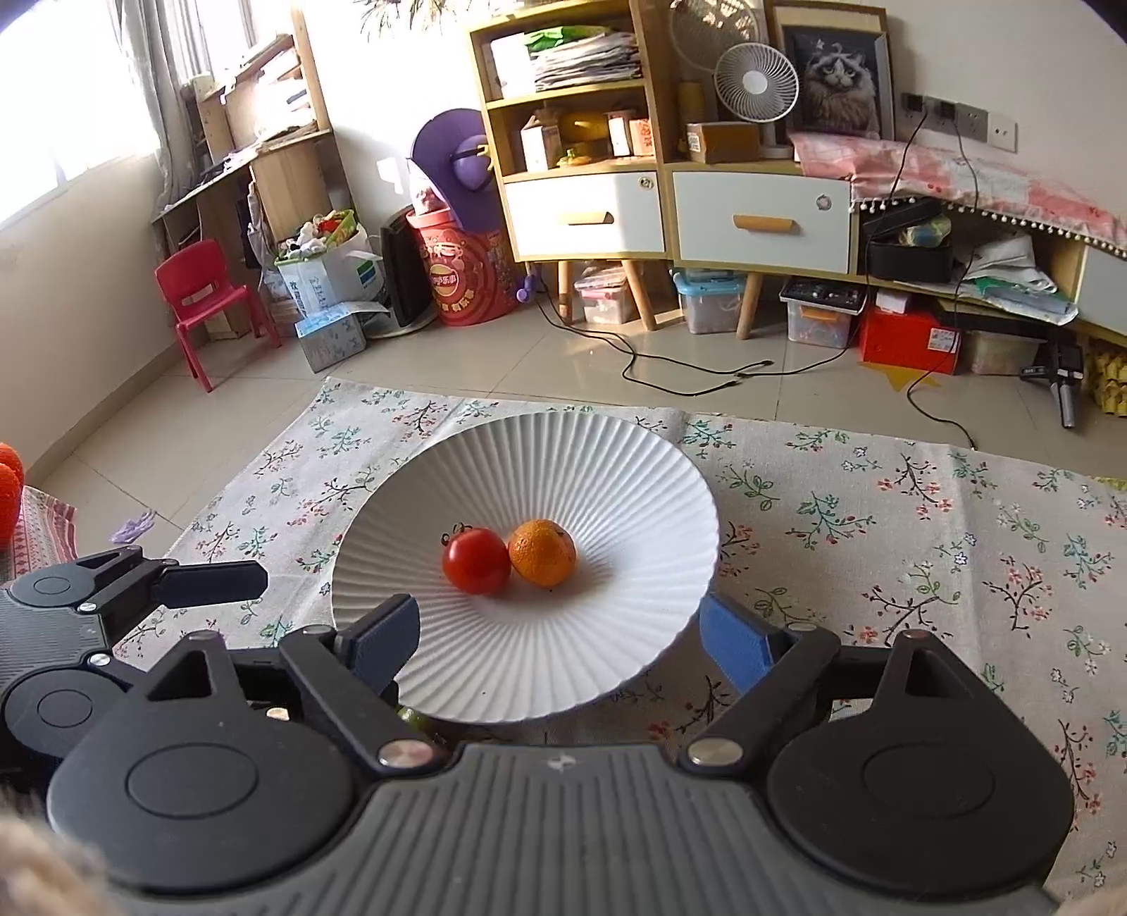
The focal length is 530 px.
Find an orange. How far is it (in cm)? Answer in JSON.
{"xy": [542, 552], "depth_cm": 27.3}
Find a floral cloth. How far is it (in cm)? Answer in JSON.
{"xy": [870, 539], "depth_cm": 27.2}
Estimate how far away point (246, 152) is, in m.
1.25
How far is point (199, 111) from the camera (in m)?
1.48
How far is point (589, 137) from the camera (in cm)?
103.9
